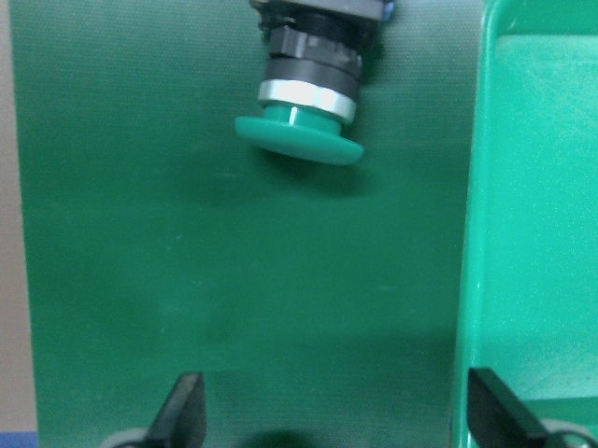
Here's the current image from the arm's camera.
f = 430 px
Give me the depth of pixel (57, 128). ~0.138 m
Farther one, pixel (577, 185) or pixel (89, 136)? Pixel (577, 185)
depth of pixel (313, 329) ~0.154 m
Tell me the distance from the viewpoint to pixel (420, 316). ~0.155 m
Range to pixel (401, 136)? ~0.146 m
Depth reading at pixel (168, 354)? ~0.152 m
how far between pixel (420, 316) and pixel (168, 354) ~0.090 m
